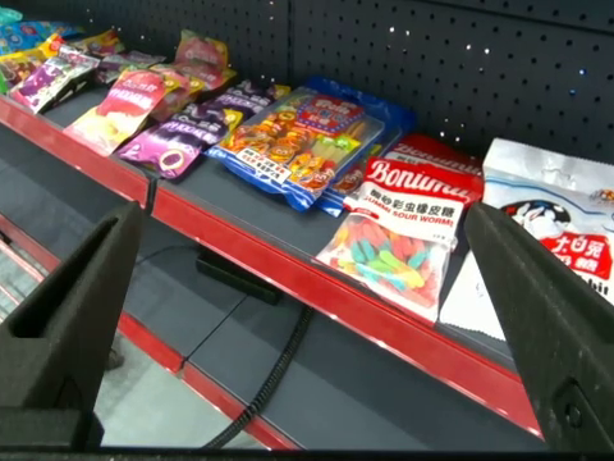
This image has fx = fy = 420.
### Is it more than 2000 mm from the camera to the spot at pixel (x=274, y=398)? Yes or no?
no

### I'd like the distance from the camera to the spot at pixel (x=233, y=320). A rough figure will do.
I'd say 862 mm.

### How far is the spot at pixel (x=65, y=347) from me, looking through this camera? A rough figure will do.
I'd say 77 mm.

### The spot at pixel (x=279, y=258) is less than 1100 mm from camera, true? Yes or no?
yes

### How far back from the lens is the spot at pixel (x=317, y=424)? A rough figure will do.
Estimated at 731 mm.

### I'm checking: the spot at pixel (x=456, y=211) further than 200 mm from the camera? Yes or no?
yes

